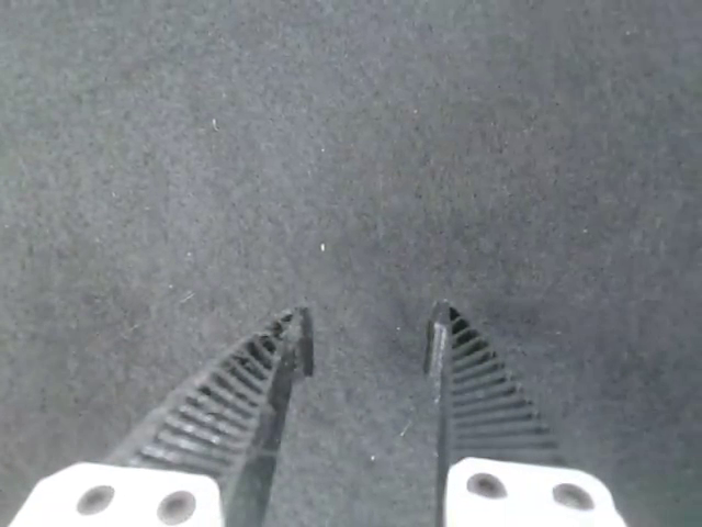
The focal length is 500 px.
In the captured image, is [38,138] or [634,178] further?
[38,138]

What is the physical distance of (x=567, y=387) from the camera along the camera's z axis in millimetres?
136

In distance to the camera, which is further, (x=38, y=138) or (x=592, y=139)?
(x=38, y=138)

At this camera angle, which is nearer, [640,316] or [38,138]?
[640,316]

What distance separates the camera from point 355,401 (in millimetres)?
144

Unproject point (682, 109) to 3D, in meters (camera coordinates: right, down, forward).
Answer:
(0.086, -0.037, 0.127)

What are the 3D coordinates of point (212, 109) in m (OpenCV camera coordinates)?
(-0.039, -0.043, 0.146)

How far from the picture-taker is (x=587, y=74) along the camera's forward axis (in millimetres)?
130

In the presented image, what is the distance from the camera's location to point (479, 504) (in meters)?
0.074

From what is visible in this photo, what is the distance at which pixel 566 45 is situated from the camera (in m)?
0.131

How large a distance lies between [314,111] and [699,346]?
0.120 meters

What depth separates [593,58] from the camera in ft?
0.425

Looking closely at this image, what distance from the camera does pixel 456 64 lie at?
0.135 meters

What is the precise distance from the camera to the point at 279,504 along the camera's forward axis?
5.88 inches

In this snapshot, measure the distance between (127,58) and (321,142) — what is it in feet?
0.210

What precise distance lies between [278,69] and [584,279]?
0.336ft

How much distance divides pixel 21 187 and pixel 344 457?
13.0cm

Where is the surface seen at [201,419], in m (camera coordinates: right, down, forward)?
(-0.025, 0.028, 0.086)

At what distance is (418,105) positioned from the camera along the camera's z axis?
137mm

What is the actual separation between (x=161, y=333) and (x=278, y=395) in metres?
0.069
